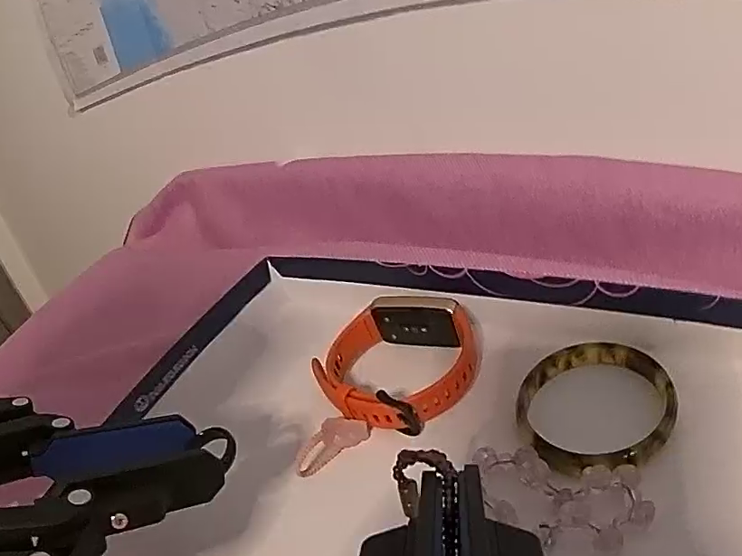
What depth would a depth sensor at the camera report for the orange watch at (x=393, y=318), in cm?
Around 25.4cm.
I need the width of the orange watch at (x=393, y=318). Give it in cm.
Around 6.8cm.
